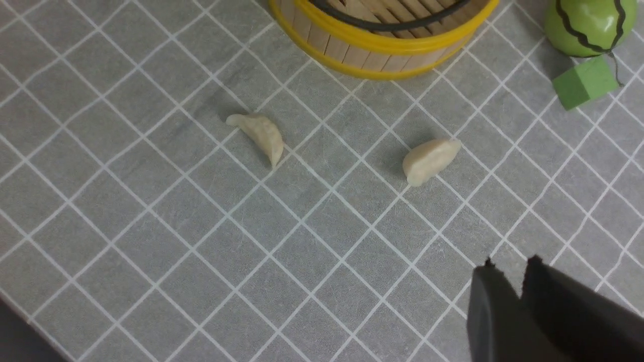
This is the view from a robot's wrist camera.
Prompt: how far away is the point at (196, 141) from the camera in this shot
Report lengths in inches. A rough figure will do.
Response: 15 inches.

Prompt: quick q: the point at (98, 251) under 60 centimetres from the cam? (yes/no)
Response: Yes.

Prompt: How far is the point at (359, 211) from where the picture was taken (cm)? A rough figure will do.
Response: 40 centimetres.

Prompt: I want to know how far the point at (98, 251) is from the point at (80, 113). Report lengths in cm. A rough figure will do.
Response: 12 centimetres.

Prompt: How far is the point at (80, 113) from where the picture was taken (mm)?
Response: 378 millimetres.

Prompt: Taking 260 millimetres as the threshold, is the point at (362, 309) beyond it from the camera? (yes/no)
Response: Yes.

